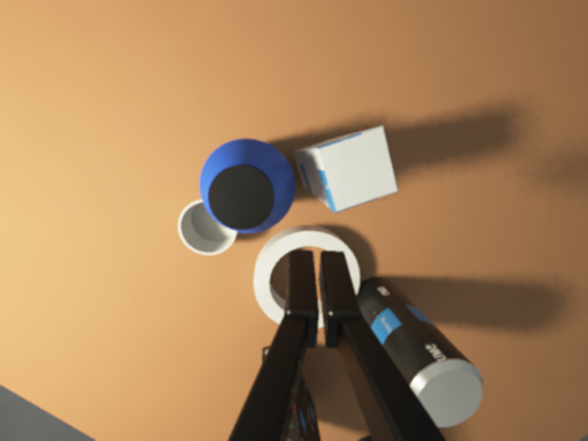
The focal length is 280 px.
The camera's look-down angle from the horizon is 76 degrees.
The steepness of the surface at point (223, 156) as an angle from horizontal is 61 degrees.
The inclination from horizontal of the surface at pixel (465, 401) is 0 degrees.
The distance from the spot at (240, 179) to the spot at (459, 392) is 191 millimeters.
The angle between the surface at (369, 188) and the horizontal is 0 degrees.
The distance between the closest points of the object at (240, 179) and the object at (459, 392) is 129 millimeters.
